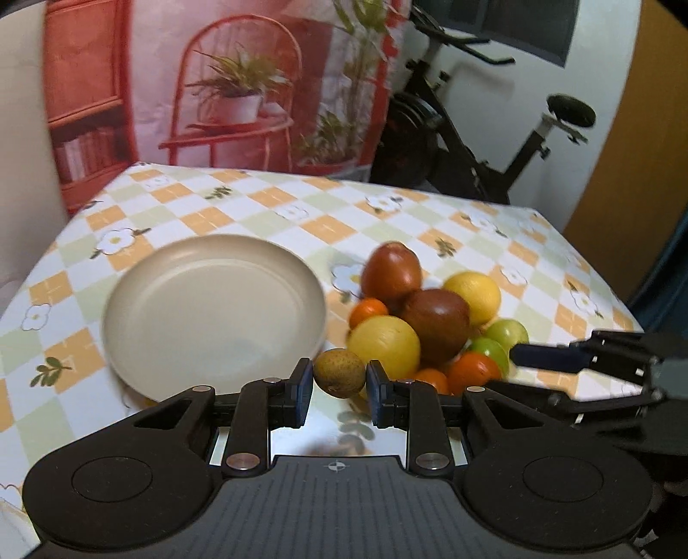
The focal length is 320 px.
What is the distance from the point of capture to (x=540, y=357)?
18.5 cm

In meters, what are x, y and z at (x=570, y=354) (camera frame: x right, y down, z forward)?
(0.153, 0.041, 0.168)

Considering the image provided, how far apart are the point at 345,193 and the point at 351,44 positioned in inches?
32.10

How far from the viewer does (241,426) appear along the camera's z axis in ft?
0.249

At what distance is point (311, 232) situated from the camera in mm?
399

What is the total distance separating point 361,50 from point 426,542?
1.289 metres

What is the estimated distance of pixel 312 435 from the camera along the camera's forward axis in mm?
211

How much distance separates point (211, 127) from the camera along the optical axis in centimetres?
76.2

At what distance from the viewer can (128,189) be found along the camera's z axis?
0.422m

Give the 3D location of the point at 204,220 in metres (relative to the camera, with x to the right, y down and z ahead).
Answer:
(-0.171, -0.091, 0.382)

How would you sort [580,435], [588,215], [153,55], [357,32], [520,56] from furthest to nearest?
[520,56] > [357,32] > [588,215] > [153,55] > [580,435]

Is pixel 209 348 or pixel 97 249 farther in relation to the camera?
pixel 97 249

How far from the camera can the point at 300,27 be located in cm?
71.9

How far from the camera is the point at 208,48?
591 millimetres

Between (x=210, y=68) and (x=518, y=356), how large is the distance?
88.4 centimetres

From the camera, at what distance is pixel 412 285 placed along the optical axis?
28.6 centimetres

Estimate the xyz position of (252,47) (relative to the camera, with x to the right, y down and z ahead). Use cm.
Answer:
(-23.3, -66.9, 67.5)

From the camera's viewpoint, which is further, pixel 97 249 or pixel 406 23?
pixel 406 23

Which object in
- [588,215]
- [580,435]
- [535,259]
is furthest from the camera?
[588,215]

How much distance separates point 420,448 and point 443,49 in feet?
5.867

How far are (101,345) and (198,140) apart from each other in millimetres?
730

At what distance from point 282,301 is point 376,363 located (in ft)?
0.550
